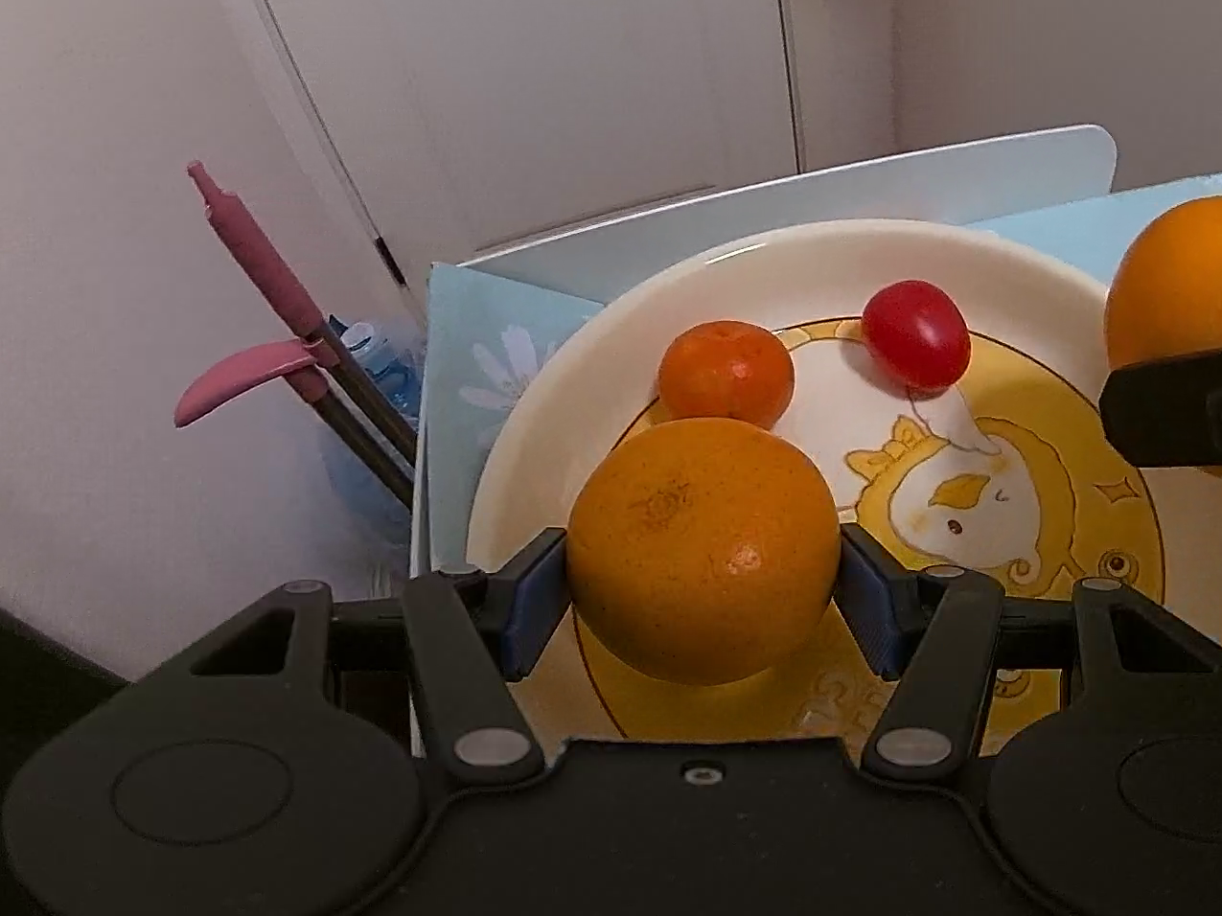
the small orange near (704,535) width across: 0.053 metres
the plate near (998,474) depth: 0.192 metres
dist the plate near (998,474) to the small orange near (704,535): 0.108 metres
